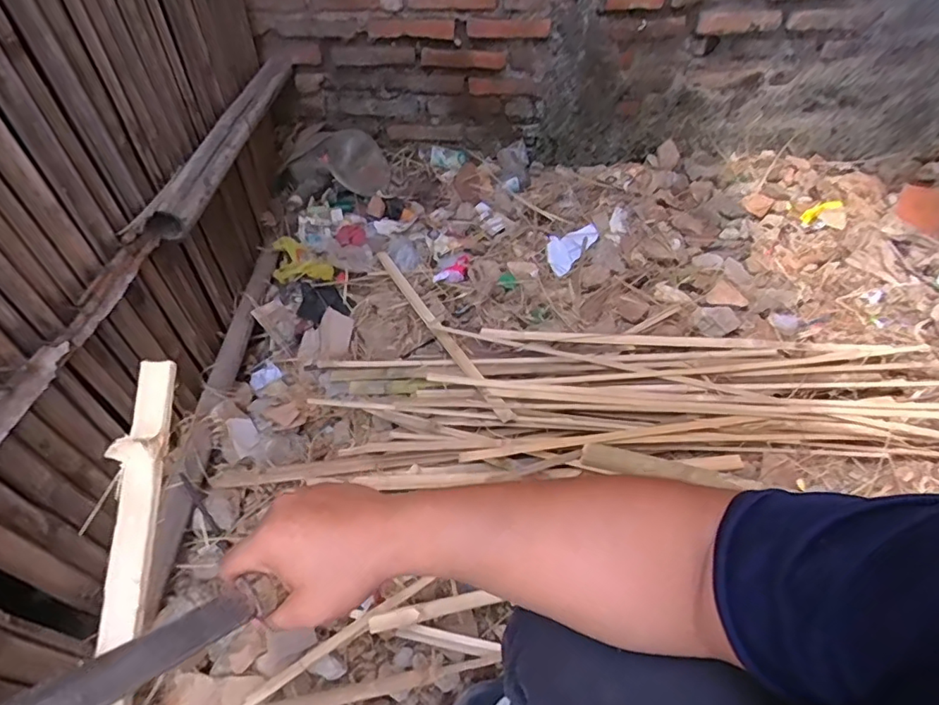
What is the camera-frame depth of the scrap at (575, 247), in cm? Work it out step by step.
Edges: (593, 224), (552, 270)
True size across the line of sight: about 14.9 cm
Apparent size = sqrt((593 - 552)^2 + (270 - 224)^2) = 62 px
Focal length: about 550 px
Distance = focal length * true size / apparent size = 550 * 14.9 / 62 = 132.2 cm
